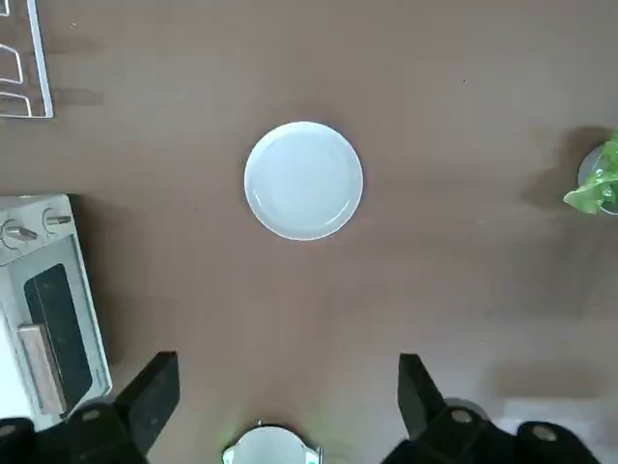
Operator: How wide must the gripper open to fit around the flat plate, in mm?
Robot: 186 mm
